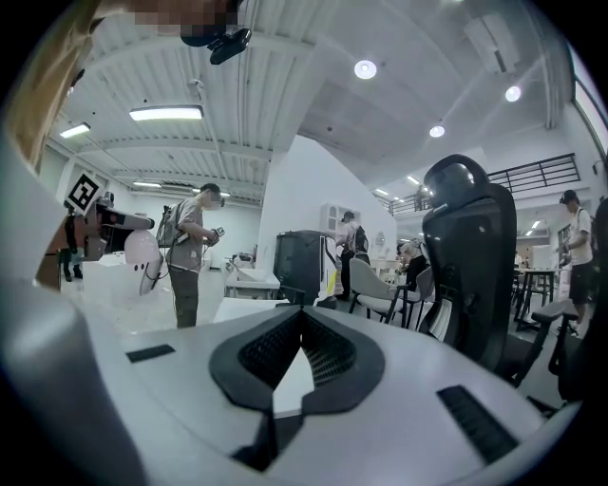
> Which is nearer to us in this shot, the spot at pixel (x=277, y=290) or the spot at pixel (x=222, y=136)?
the spot at pixel (x=277, y=290)
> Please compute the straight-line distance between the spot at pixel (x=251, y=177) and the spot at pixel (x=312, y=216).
around 1.94 metres
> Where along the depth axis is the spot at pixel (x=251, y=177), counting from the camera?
around 3.37 metres
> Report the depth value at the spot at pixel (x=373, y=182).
around 5.69 metres
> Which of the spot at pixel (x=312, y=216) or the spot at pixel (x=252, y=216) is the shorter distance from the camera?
the spot at pixel (x=312, y=216)
